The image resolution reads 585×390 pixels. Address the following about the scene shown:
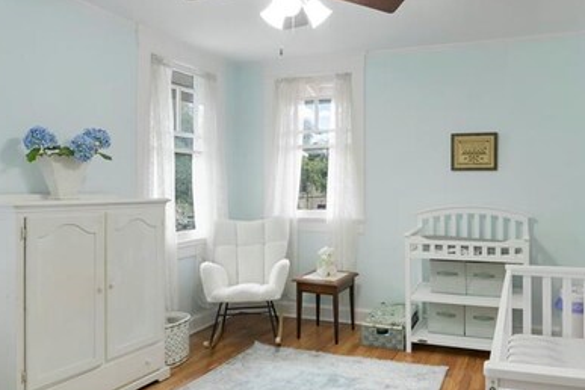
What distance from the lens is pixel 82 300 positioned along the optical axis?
2633 mm

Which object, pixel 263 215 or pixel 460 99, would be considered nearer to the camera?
pixel 460 99

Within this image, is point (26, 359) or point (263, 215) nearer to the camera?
point (26, 359)

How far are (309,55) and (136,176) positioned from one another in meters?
1.81

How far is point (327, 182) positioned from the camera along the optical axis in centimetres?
411

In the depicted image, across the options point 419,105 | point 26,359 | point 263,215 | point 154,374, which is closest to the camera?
point 26,359

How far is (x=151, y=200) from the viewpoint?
304 cm

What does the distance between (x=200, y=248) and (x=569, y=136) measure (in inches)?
125

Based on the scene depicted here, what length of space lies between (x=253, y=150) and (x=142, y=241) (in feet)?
5.71

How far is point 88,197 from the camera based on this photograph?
300 centimetres

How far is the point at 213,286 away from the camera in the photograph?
3577 millimetres

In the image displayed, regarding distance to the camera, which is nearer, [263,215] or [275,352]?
[275,352]

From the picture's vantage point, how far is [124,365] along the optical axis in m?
2.83

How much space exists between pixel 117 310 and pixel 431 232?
233 cm

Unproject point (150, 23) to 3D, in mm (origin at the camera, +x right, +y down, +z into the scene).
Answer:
(-990, -1239, 3459)

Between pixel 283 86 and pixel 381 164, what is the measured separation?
3.94 feet

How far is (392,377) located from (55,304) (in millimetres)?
1940

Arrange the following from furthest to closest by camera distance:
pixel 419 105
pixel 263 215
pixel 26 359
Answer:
pixel 263 215
pixel 419 105
pixel 26 359

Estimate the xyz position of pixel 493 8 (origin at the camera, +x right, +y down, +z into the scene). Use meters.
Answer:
(1.31, -1.22, 2.73)

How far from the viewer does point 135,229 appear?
294 centimetres

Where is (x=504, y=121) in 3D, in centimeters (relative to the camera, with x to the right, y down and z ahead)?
(170, -59, 335)

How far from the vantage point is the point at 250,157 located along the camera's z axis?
177 inches

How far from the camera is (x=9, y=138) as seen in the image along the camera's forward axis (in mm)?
2755
